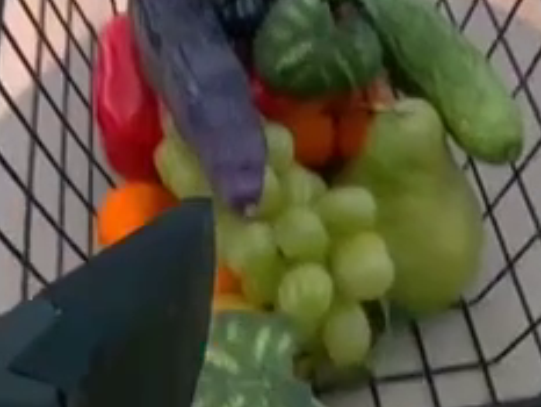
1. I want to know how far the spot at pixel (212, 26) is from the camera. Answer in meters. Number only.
0.301
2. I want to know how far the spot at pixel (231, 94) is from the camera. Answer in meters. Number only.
0.263
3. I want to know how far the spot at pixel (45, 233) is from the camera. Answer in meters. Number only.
0.376
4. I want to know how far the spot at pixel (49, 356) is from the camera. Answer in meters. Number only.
0.067
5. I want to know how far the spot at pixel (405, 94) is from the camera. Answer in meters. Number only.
0.334
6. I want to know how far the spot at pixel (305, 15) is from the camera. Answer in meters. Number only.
0.290
